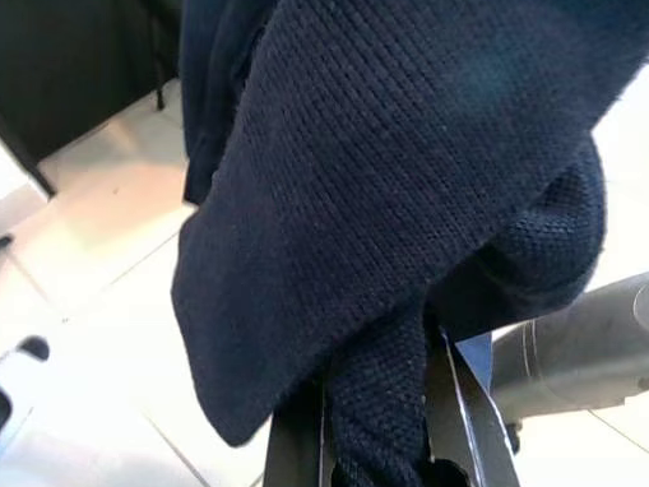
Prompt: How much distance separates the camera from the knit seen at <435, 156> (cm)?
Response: 5.9 cm.

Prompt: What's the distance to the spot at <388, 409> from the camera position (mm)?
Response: 67 mm.

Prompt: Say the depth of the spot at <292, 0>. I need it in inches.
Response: 2.4 in.

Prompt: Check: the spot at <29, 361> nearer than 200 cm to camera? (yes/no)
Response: Yes.

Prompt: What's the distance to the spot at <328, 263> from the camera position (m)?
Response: 0.064 m.

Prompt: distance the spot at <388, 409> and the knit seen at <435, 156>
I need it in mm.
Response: 33 mm.

